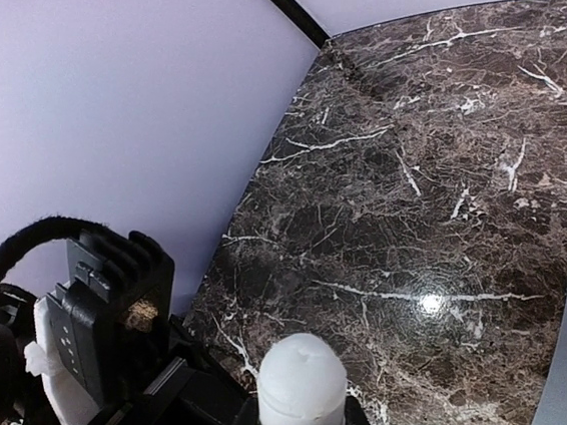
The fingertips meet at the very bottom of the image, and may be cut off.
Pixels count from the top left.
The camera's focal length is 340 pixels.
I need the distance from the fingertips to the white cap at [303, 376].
Looks like 3.5 cm.

